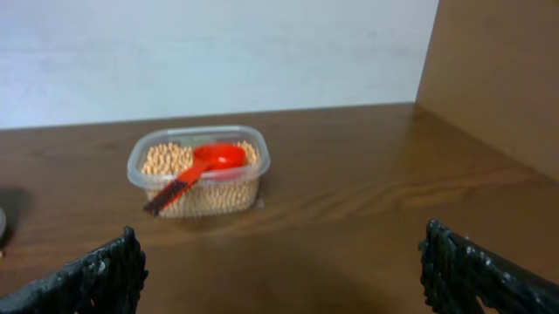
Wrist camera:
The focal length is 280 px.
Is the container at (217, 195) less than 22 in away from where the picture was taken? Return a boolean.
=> True
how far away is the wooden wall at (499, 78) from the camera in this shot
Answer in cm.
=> 51.0 cm
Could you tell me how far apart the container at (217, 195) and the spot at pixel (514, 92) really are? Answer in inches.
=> 20.9 in
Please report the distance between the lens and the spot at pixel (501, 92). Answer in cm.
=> 50.7 cm
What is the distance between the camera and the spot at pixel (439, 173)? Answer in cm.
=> 44.3 cm
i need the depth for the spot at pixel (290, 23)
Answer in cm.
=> 55.8 cm
